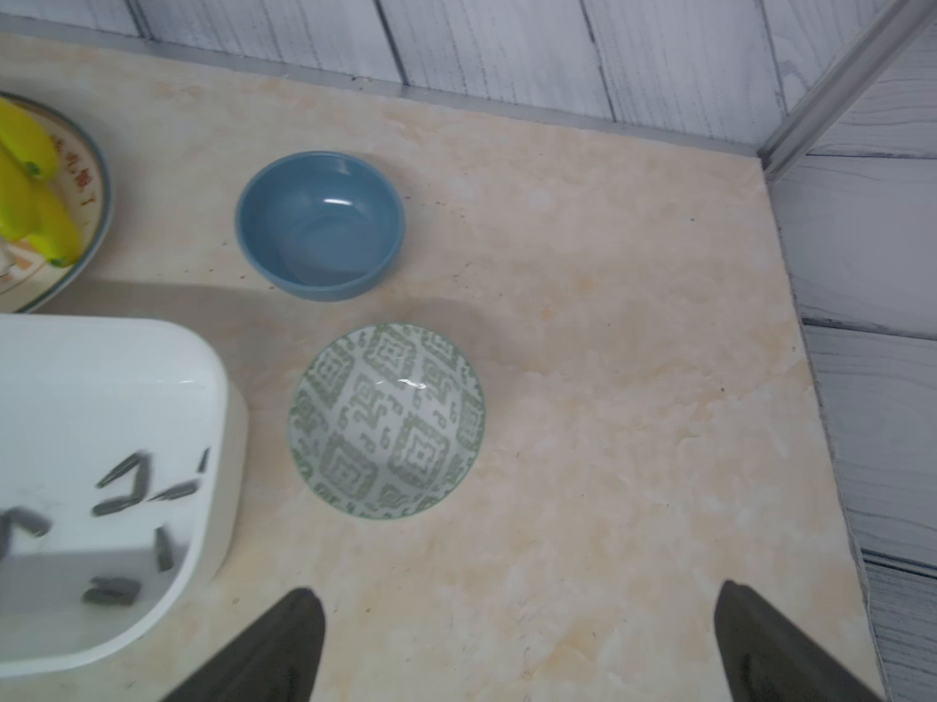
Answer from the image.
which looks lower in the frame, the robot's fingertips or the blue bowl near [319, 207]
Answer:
The robot's fingertips are lower in the frame.
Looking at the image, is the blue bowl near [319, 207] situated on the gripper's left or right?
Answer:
Hmm, left.
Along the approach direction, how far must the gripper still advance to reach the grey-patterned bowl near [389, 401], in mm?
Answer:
About 193 millimetres along the axis.
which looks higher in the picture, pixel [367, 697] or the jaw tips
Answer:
The jaw tips are higher in the picture.
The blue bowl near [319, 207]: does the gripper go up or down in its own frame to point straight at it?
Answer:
You'd move up.
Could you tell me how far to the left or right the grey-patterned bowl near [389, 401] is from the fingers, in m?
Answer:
0.104 metres left, more or less.
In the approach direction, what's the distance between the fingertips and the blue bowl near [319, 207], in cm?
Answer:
Around 29.7 centimetres forward.
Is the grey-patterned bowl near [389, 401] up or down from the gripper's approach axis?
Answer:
Move the gripper down.
